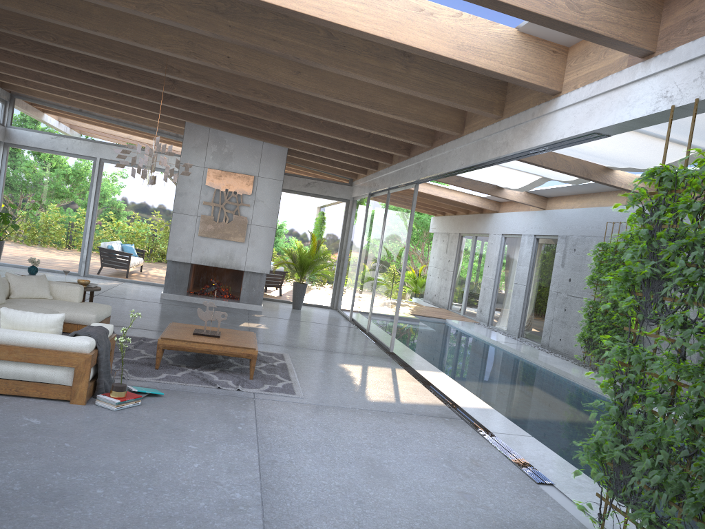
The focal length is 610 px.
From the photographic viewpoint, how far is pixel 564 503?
4.43m

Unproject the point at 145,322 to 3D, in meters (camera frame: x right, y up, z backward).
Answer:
(-3.11, -0.86, -9.18)

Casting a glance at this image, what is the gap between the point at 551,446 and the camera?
19.8 feet

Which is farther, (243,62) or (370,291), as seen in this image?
(370,291)

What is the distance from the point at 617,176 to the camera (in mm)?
9902

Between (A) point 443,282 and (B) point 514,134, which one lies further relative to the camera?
(A) point 443,282

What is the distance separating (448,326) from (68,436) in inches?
472

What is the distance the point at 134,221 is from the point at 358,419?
9.90 metres

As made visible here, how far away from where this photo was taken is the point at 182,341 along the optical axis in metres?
6.45

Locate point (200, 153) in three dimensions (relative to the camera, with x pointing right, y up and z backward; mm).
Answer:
(-2998, 2186, -12002)

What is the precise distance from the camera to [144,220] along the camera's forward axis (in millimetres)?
13947

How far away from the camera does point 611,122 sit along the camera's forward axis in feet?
14.3

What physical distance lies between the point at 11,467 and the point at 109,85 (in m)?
7.81

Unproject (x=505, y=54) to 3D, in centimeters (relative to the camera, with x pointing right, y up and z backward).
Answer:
(125, 172, -500)

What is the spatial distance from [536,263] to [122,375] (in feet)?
36.6

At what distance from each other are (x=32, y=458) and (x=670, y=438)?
12.4 ft

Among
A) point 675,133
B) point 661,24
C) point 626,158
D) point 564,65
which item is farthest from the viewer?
point 626,158

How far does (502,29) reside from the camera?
4981mm

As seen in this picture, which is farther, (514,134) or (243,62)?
(243,62)

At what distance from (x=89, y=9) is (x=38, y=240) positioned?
840 centimetres

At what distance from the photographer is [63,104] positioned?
42.9 ft

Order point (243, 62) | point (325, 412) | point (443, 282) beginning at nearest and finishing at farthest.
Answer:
point (325, 412) → point (243, 62) → point (443, 282)

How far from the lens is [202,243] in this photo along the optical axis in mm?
12115
